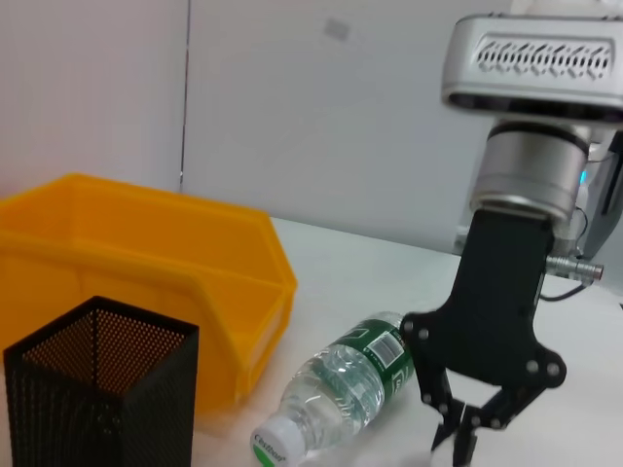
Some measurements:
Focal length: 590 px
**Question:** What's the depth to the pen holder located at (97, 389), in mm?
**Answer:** 274

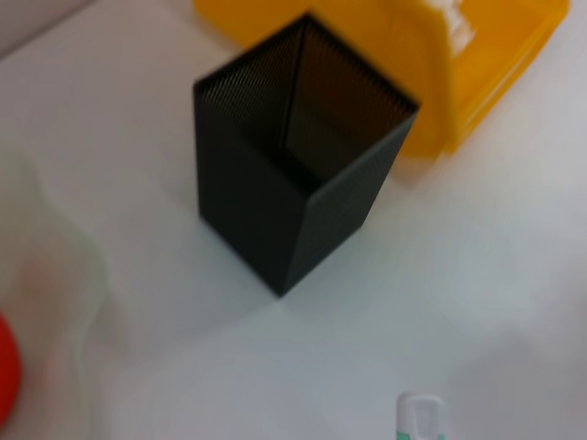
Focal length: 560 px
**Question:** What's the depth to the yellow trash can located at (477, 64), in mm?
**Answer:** 395

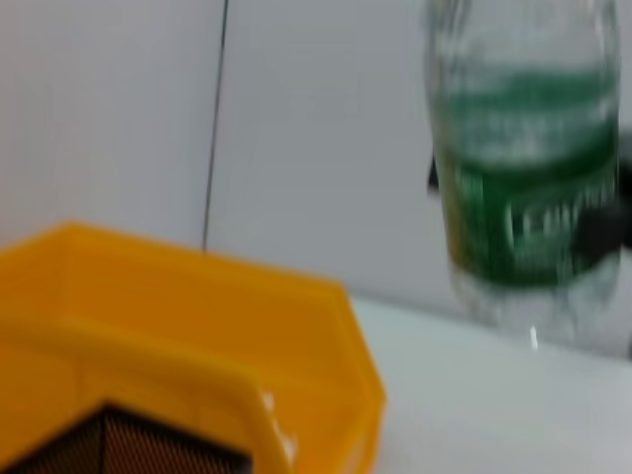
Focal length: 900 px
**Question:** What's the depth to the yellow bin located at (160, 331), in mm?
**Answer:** 538

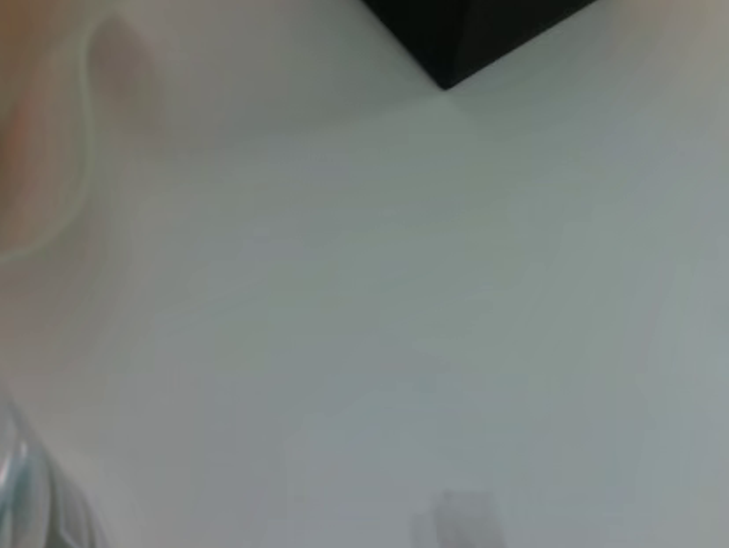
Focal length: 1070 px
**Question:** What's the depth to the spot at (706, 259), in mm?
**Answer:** 299

